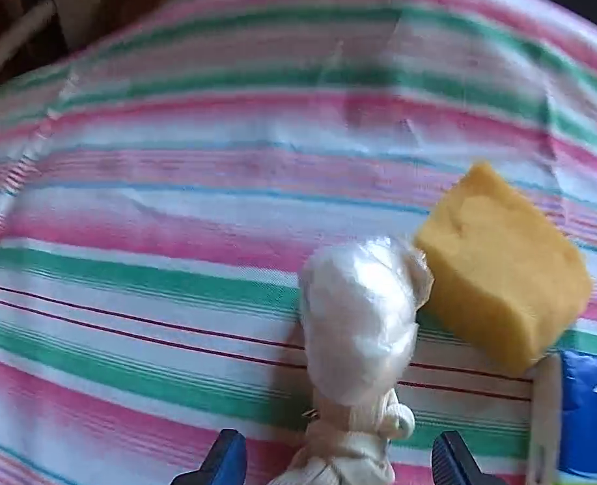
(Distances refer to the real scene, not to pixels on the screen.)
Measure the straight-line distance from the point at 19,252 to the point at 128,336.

Just about 10.3 centimetres.

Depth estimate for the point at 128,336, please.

That's 16.0 centimetres.

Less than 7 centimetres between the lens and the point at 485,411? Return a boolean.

false

